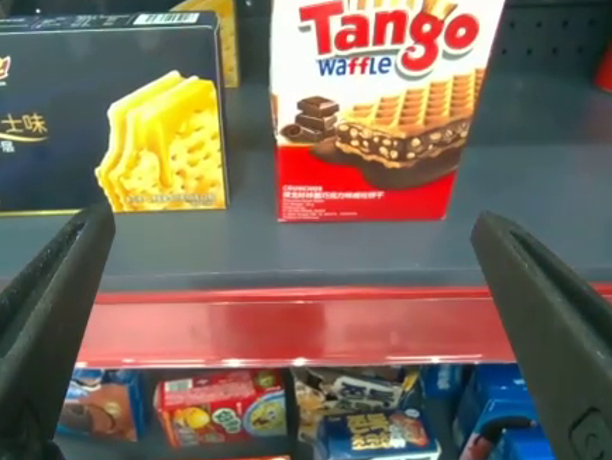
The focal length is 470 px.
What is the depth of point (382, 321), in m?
0.232
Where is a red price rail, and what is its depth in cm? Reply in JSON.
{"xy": [271, 315], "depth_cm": 23.0}
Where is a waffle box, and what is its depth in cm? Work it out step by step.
Location: (384, 96)
Edge pixels: (272, 105), (477, 105)
Apparent size = 477 - 272 = 205 px
Real size ≈ 10.0 cm
Depth = focal length × real size / apparent size = 470 × 10.0 / 205 = 22.9 cm
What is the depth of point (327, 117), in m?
0.230
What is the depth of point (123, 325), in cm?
23.3
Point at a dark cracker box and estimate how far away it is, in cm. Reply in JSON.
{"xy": [59, 117], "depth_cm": 24.5}
